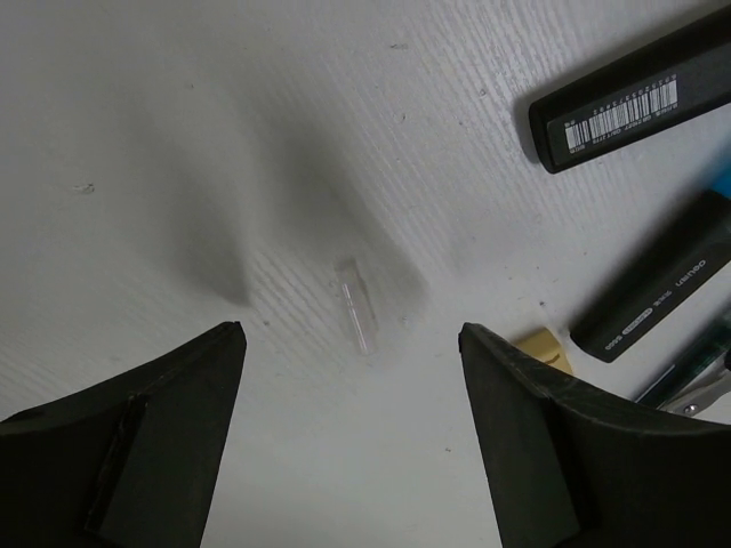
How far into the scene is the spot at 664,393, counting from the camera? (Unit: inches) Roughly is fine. Approximately 8 in.
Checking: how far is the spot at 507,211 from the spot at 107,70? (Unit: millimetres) ~125 mm
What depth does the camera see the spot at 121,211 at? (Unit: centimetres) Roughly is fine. Roughly 14 cm.
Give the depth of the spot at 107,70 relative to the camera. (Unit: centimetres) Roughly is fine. Somewhere near 12 cm.
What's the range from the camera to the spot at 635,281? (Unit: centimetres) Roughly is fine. Around 17 cm.
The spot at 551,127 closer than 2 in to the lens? no
